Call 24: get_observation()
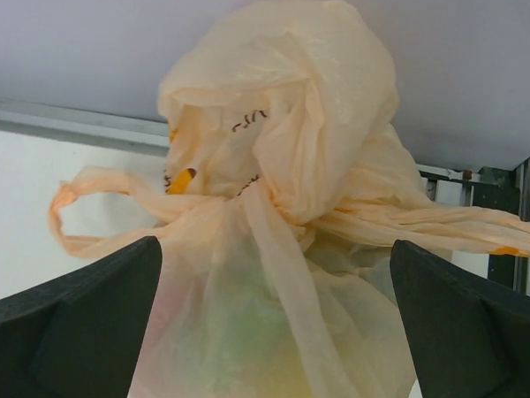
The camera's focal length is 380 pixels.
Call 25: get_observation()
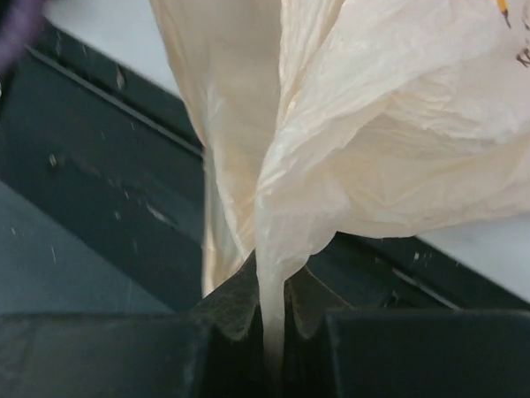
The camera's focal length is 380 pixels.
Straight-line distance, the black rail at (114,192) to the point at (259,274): 28.9 centimetres.
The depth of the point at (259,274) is 10.2 centimetres.
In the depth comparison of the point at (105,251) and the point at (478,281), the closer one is the point at (478,281).
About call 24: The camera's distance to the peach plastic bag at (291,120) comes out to 19.2 centimetres.
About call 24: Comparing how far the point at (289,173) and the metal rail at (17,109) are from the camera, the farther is the metal rail at (17,109).
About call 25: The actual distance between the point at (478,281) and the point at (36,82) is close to 42.3 centimetres.
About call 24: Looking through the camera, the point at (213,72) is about 18.9 centimetres away.
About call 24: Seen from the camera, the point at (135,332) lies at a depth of 12.5 centimetres.
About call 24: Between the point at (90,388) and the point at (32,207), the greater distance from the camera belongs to the point at (32,207).
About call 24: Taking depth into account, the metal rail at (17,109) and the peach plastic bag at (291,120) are 30.6 centimetres apart.
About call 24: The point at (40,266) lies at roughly 32.7 centimetres from the camera.
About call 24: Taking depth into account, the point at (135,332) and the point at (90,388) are 2.9 centimetres apart.
